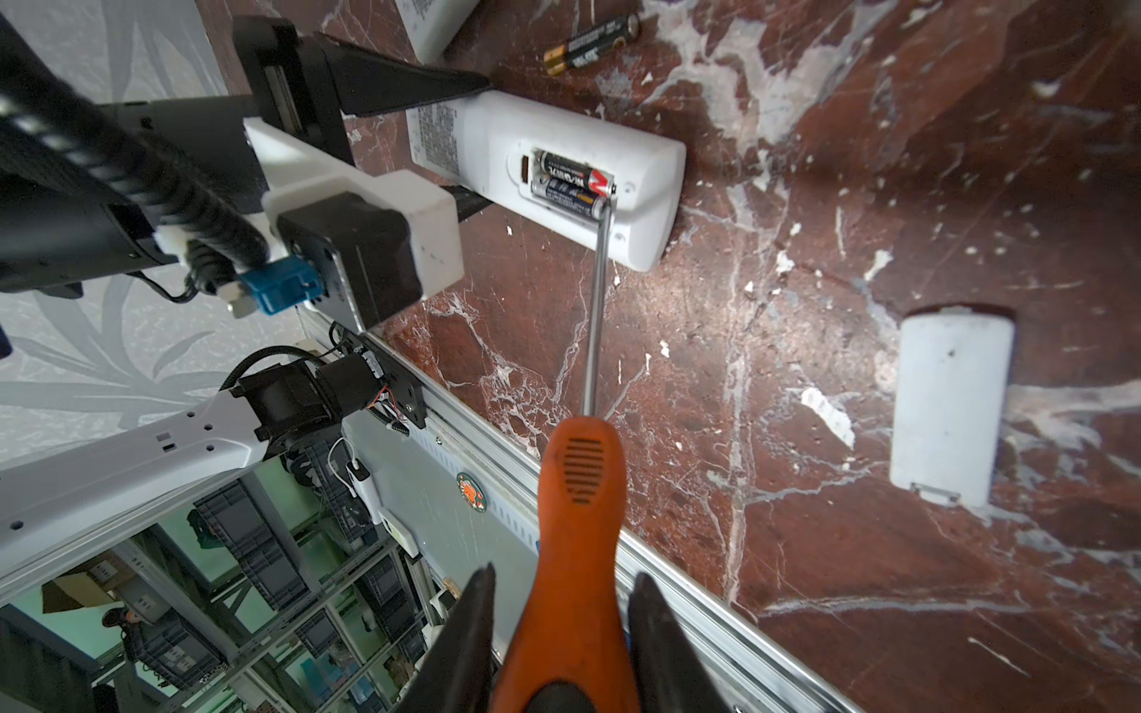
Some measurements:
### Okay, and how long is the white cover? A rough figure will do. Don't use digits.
Seven centimetres.

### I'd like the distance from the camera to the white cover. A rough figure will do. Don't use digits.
Thirteen centimetres.

